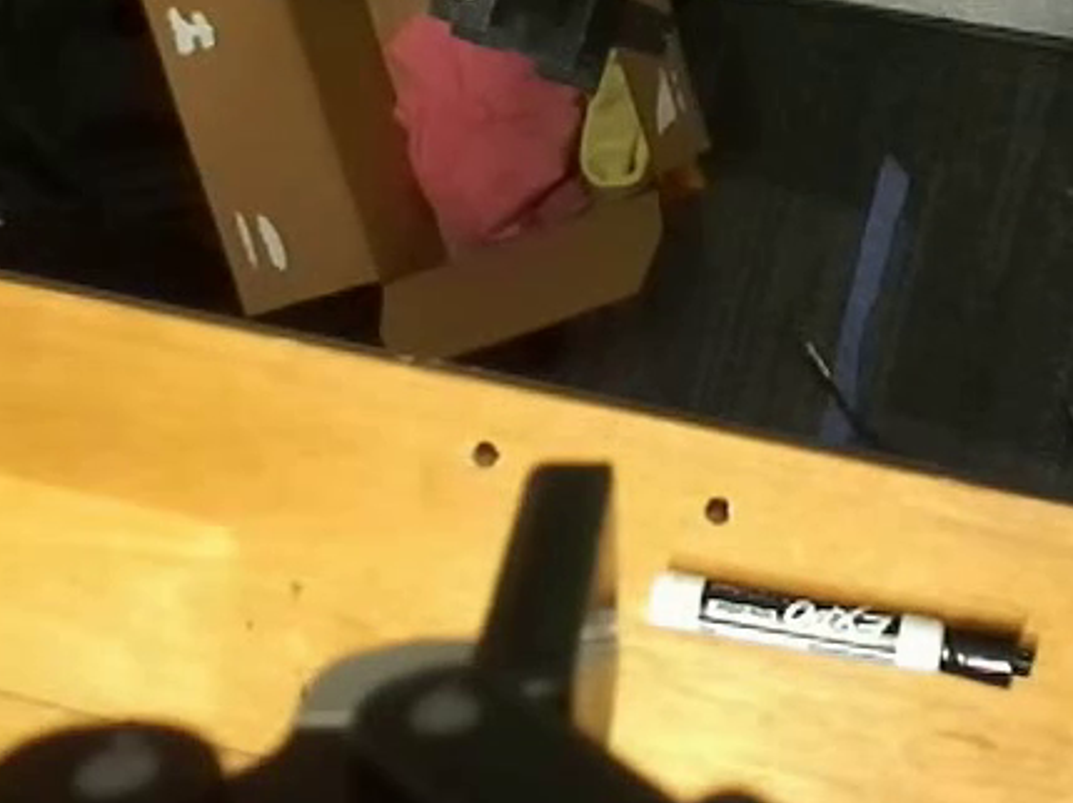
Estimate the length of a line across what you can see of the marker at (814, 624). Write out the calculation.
Physical size ≈ 12.4 cm
Edge pixels: (649, 595), (1033, 664)
Size in the image = √((1033 − 649)² + (664 − 595)²) = 390 px
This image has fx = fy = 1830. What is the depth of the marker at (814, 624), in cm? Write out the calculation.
Depth = focal length × physical size ÷ size in the image = 1830 × 12.4 ÷ 390 = 58.2 cm
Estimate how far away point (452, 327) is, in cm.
145.3
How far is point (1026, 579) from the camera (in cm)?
57.6
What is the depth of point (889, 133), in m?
1.586
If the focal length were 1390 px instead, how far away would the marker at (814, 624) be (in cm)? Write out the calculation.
Depth = focal length × physical size ÷ size in the image = 1390 × 12.4 ÷ 390 = 44.2 cm
